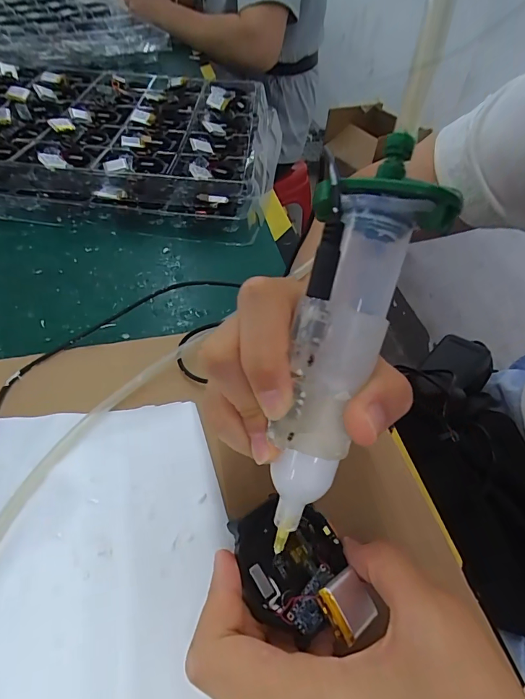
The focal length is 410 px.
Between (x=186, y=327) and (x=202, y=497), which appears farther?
(x=186, y=327)

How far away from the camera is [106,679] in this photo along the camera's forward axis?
160mm

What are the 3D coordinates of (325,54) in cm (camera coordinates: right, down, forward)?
(15.5, -72.3, 99.9)

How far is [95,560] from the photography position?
18.8 cm

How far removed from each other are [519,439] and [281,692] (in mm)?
338

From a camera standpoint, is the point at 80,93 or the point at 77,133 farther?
the point at 80,93

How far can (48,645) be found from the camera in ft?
0.541

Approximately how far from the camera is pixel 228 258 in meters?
0.361

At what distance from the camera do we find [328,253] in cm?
13.6

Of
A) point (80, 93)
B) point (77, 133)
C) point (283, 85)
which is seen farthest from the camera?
point (283, 85)

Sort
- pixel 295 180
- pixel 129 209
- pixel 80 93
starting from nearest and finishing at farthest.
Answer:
pixel 129 209, pixel 80 93, pixel 295 180

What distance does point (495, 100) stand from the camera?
246 millimetres

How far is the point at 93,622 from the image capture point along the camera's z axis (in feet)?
0.564

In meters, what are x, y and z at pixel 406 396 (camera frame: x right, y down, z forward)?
(0.051, 0.017, 0.146)

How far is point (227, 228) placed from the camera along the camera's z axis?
37.5 cm

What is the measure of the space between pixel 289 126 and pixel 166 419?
91.5 cm

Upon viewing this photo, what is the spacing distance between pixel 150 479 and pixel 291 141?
974 mm

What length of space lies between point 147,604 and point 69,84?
0.593 meters

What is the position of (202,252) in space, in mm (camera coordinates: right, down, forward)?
(-53, -87, 364)

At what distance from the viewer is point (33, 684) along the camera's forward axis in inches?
6.12

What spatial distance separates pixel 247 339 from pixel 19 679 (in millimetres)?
159

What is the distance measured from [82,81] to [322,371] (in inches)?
22.40

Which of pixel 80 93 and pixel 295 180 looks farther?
pixel 295 180
